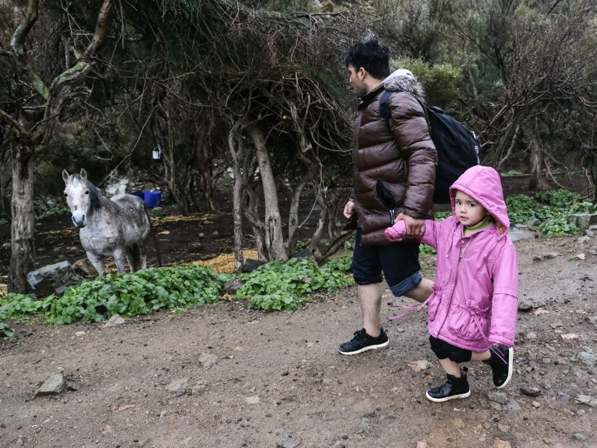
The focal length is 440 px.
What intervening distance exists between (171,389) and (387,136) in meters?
2.27

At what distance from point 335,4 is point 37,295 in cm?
1549

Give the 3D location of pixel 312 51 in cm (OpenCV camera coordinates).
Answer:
(18, -230, 587)

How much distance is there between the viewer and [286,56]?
5916mm

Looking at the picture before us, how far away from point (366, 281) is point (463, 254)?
852 mm

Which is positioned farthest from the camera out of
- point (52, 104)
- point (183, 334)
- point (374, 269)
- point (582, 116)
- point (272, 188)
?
point (582, 116)

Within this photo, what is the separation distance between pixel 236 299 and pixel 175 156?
445 inches

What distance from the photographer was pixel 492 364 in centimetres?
241

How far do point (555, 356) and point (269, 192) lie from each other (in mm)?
4633

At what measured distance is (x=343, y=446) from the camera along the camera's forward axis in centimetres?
233

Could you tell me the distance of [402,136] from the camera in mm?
2610

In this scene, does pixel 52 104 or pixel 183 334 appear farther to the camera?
pixel 52 104

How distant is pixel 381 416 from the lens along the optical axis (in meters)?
2.54

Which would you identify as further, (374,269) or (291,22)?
(291,22)

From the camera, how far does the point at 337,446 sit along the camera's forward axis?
2330 millimetres

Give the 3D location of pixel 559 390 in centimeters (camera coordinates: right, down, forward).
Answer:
(155, 99, 265)

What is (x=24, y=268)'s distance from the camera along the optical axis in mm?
5937

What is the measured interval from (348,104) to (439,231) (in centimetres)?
436

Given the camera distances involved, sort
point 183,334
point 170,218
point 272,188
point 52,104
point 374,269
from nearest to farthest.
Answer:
point 374,269
point 183,334
point 52,104
point 272,188
point 170,218

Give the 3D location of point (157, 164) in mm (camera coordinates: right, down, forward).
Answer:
(-5502, -2305, 16916)

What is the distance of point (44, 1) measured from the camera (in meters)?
6.44

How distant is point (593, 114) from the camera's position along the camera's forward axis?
10620mm
